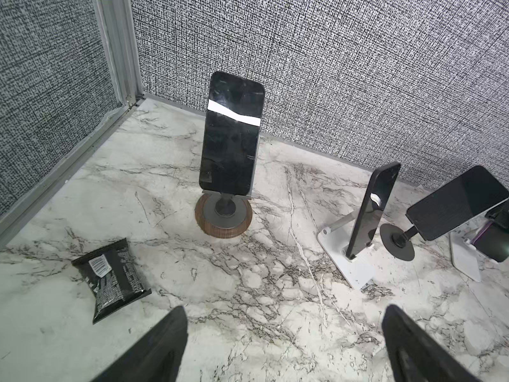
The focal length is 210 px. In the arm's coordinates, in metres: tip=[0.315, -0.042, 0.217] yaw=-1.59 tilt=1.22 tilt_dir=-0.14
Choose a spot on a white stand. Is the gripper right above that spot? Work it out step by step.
White stand: pixel (356, 269)
Going straight down, the gripper lands at: (222, 370)
Gap right in the image: about 0.208 m
Gap up in the image: about 0.137 m
Image right, in the arm's axes = (cos(yaw), sin(yaw)) = (cos(-1.59), sin(-1.59)) = (-0.019, -1.000)
Image up, in the arm's axes = (-sin(yaw), cos(yaw)) = (1.000, -0.019)
Move = gap right * image right + gap up * image up = 0.208 * (-0.019, -1.000) + 0.137 * (1.000, -0.019) = (0.133, -0.211) m
Target = tip + move = (0.315, -0.042) + (0.133, -0.211) = (0.448, -0.253) m
Distance to move = sqrt(0.133^2 + (-0.211)^2) = 0.249 m
Lined up (within 0.02 m)? 0.249 >= 0.02, so no
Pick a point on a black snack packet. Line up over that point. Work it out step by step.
Black snack packet: pixel (106, 267)
Going straight down, the gripper lands at: (222, 370)
Gap right in the image: about -0.149 m
Gap up in the image: about 0.083 m
Image right, in the arm's axes = (cos(yaw), sin(yaw)) = (cos(-1.59), sin(-1.59)) = (-0.019, -1.000)
Image up, in the arm's axes = (-sin(yaw), cos(yaw)) = (1.000, -0.019)
Move = gap right * image right + gap up * image up = -0.149 * (-0.019, -1.000) + 0.083 * (1.000, -0.019) = (0.086, 0.147) m
Target = tip + move = (0.315, -0.042) + (0.086, 0.147) = (0.401, 0.105) m
Distance to move = sqrt(0.086^2 + 0.147^2) = 0.170 m
Lined up before the move (within 0.02 m)? 0.170 >= 0.02, so no
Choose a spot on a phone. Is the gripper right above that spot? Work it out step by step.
Phone: pixel (235, 98)
Going straight down, the gripper lands at: (222, 370)
Gap right in the image: about -0.050 m (as if seen from straight overhead; perspective puts the point's pixel right of the landing spot)
Gap up in the image: about 0.252 m
Image right, in the arm's axes = (cos(yaw), sin(yaw)) = (cos(-1.59), sin(-1.59)) = (-0.019, -1.000)
Image up, in the arm's axes = (-sin(yaw), cos(yaw)) = (1.000, -0.019)
Move = gap right * image right + gap up * image up = -0.050 * (-0.019, -1.000) + 0.252 * (1.000, -0.019) = (0.253, 0.045) m
Target = tip + move = (0.315, -0.042) + (0.253, 0.045) = (0.568, 0.003) m
Distance to move = sqrt(0.253^2 + 0.045^2) = 0.257 m
Lined up (within 0.02 m)? 0.257 >= 0.02, so no
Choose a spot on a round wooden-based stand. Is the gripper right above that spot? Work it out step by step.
Round wooden-based stand: pixel (221, 224)
Going straight down, the gripper lands at: (222, 370)
Gap right in the image: about -0.034 m
Gap up in the image: about 0.171 m
Image right, in the arm's axes = (cos(yaw), sin(yaw)) = (cos(-1.59), sin(-1.59)) = (-0.019, -1.000)
Image up, in the arm's axes = (-sin(yaw), cos(yaw)) = (1.000, -0.019)
Move = gap right * image right + gap up * image up = -0.034 * (-0.019, -1.000) + 0.171 * (1.000, -0.019) = (0.172, 0.031) m
Target = tip + move = (0.315, -0.042) + (0.172, 0.031) = (0.487, -0.011) m
Distance to move = sqrt(0.172^2 + 0.031^2) = 0.175 m
Lined up (within 0.02 m)? 0.175 >= 0.02, so no
